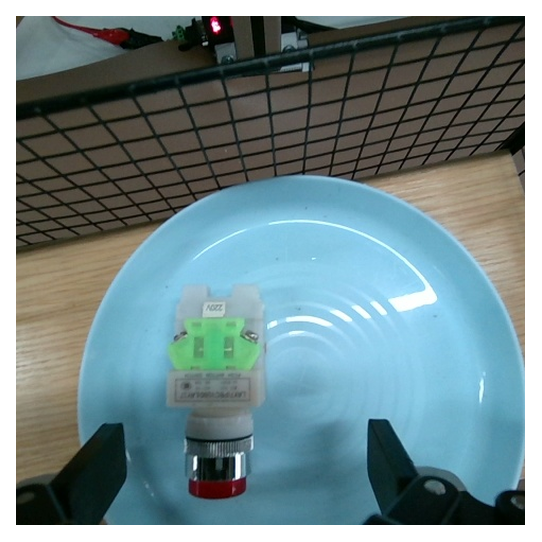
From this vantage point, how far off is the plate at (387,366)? I'd estimate 19.0 centimeters.
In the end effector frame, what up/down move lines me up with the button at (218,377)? Approximately 2.3 centimeters up.
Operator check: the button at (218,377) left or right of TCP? Should be left.
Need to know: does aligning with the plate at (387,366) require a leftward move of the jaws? No.
